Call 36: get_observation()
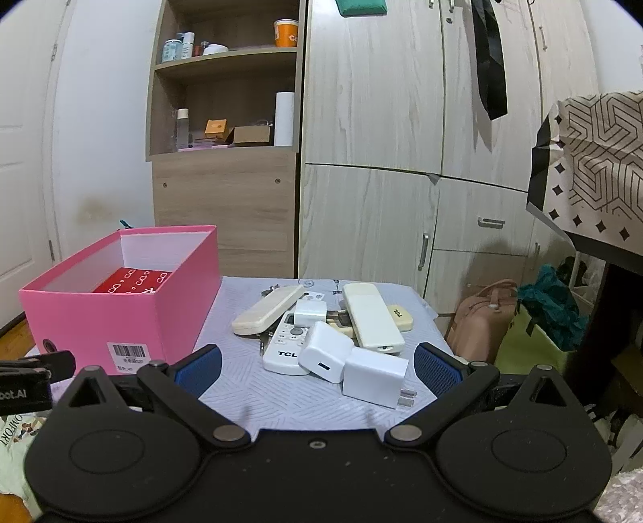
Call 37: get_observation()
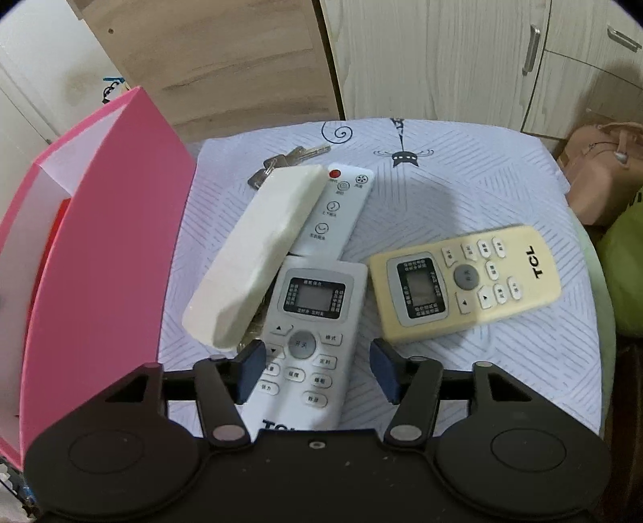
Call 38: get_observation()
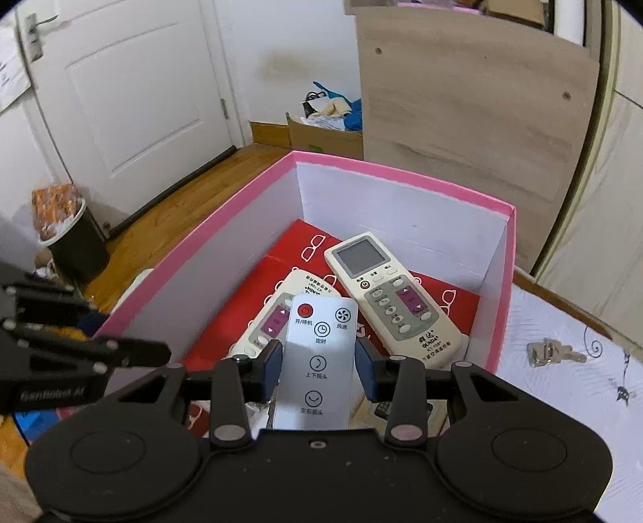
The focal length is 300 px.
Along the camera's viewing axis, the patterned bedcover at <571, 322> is 9.0 inches out.
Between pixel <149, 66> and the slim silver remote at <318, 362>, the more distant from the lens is pixel <149, 66>.
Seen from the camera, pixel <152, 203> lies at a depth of 44.5 inches.
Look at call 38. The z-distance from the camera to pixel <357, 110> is 32.8 inches.
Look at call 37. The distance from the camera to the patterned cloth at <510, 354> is 5.9 inches.
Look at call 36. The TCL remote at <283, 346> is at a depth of 13.5 inches.
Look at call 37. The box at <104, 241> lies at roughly 6.3 inches from the camera.
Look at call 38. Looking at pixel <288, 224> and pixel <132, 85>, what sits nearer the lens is pixel <288, 224>.
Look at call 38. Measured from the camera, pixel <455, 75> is 15.5 inches away.
